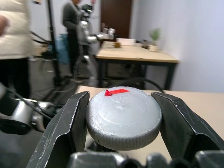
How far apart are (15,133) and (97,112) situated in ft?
1.052

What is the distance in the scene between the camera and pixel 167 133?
0.078 meters

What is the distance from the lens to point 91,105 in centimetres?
9.0

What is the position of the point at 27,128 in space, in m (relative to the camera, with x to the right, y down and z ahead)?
(-0.186, 0.099, 0.304)

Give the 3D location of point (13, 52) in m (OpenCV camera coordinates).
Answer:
(-0.675, -0.223, 0.949)

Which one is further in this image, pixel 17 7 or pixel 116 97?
pixel 17 7

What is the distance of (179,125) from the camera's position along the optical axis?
0.220 ft

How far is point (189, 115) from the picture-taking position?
0.066m

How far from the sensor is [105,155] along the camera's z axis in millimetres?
50

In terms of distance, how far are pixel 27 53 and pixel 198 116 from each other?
1184mm

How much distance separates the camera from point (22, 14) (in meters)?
0.932

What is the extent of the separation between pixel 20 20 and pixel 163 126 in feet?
3.783

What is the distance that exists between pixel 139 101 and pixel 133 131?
2.6cm

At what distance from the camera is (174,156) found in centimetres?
7.0

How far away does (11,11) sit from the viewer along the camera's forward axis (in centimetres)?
89.4

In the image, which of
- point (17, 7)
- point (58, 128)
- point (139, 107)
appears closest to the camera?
point (58, 128)

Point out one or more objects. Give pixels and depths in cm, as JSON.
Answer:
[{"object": "lid", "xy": [123, 117], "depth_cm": 8.1}]

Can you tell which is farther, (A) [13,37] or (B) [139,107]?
(A) [13,37]
